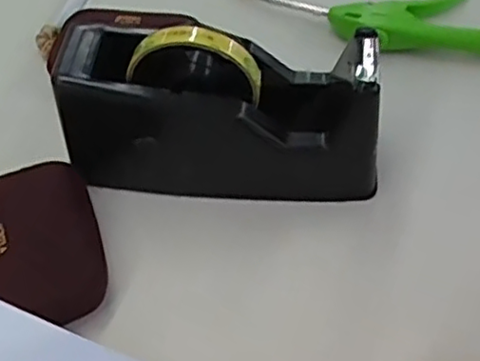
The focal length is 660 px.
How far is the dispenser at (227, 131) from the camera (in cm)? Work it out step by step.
Endpoints: (56, 98), (376, 146)
Physical size ≈ 20.9 cm
Size in pixels = √((376 - 56)² + (146 - 98)²) = 324 px
Distance from the camera = focal length × physical size / size in pixels = 660 × 20.9 / 324 = 42.6 cm
